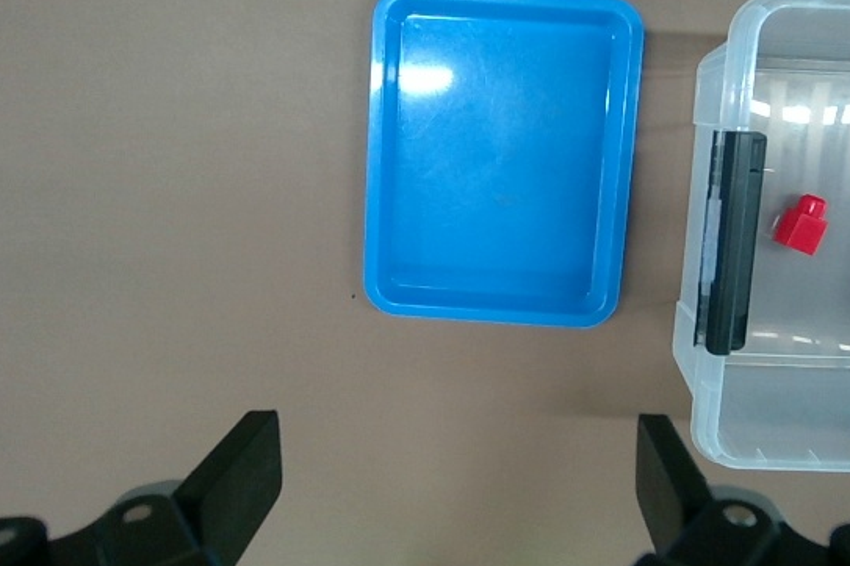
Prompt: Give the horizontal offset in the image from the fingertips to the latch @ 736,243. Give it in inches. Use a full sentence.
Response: The off-center distance of the latch @ 736,243 from the gripper centerline is 7.7 inches right.

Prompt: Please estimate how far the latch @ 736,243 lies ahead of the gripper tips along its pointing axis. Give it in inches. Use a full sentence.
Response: The fingertips would draw level with the latch @ 736,243 after a forward move of 12.1 inches.

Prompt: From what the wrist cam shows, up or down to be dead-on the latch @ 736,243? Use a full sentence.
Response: Seen from the hand camera, aiming at the latch @ 736,243 calls for a shift up.

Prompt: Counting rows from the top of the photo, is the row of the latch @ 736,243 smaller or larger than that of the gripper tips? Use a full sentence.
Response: The row number is smaller for the latch @ 736,243.

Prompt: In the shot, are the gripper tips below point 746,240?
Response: Yes.

